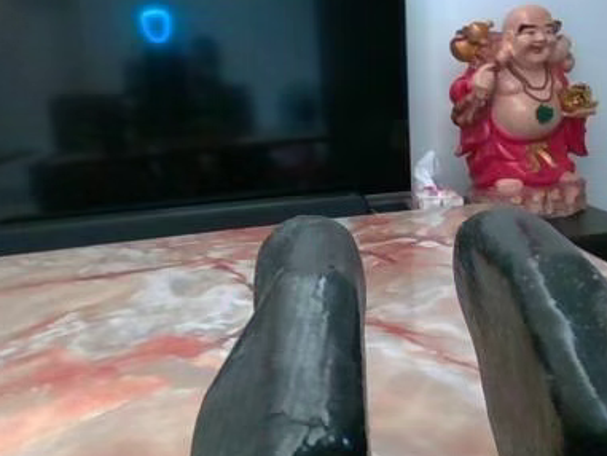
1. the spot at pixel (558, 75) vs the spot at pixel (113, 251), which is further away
the spot at pixel (558, 75)
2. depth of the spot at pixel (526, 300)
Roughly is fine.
about 71 millimetres
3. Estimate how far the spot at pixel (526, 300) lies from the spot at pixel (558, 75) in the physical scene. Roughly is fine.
about 1525 millimetres
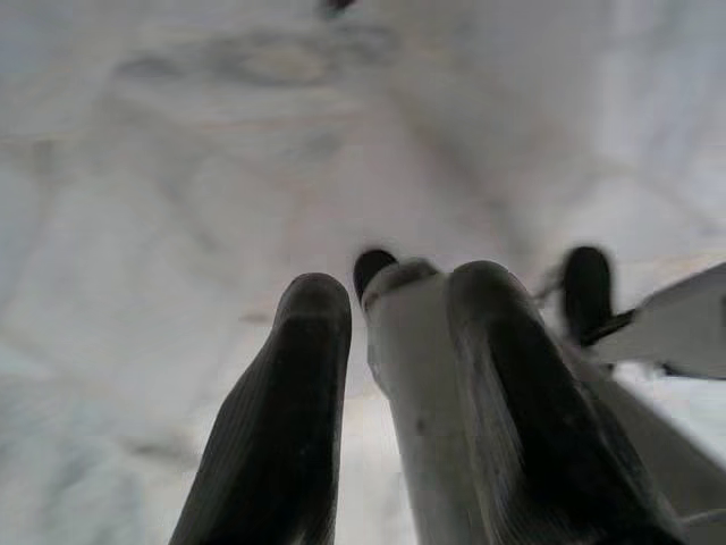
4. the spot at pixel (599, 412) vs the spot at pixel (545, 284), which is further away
the spot at pixel (545, 284)
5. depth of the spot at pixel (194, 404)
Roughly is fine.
about 654 millimetres
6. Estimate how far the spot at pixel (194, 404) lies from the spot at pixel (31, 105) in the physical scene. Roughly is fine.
about 624 millimetres
